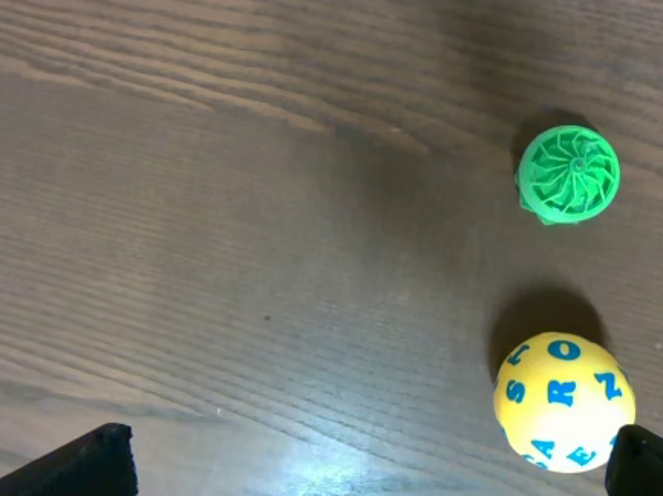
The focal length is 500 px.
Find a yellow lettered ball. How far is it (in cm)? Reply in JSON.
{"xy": [562, 397], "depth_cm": 21.8}
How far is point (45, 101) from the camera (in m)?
0.31
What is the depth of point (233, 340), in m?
0.29
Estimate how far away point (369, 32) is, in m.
0.30
